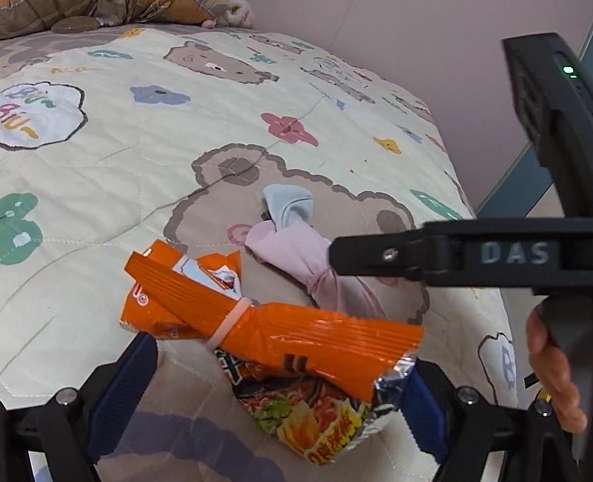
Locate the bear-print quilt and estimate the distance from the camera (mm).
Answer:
(68, 174), 180 mm

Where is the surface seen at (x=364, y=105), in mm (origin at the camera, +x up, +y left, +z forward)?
(346, -181, 706)

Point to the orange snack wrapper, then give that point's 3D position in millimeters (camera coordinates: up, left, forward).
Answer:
(265, 331), at (-33, 11, 107)

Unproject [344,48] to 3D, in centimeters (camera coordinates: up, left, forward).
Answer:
(100.2, -27.2, 133.6)

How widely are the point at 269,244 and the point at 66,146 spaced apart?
200 millimetres

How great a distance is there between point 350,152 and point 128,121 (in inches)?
11.34

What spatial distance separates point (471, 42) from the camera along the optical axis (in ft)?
3.62

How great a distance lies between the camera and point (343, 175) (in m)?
0.32

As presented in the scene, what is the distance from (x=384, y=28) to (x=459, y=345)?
5.148 ft

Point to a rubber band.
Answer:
(234, 317)

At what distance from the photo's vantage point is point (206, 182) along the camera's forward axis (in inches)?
9.33

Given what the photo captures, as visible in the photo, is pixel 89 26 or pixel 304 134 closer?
pixel 304 134

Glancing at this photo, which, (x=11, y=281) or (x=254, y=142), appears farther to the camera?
(x=254, y=142)

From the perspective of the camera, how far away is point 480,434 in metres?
0.05

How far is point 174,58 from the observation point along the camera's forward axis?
0.47 meters

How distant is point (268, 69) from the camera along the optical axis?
1.963 ft

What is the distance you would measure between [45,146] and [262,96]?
0.34 m

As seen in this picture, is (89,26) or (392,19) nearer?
(89,26)

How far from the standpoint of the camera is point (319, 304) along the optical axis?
0.18m

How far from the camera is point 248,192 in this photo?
0.25 meters
